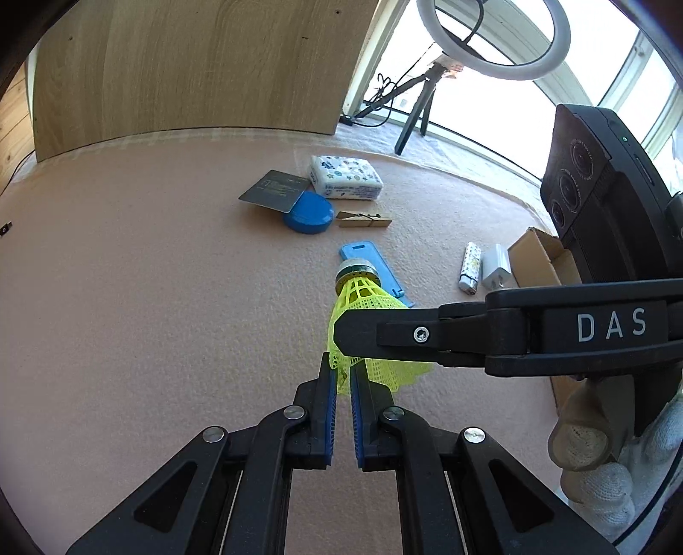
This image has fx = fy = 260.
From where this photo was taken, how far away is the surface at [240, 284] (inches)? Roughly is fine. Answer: approximately 7 in
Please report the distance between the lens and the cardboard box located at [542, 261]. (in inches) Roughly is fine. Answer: approximately 11 in
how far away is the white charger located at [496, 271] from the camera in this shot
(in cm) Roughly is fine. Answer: approximately 27 cm
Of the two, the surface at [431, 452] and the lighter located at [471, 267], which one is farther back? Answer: the lighter located at [471, 267]
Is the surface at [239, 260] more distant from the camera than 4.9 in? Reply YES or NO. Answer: YES
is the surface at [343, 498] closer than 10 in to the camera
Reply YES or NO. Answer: YES
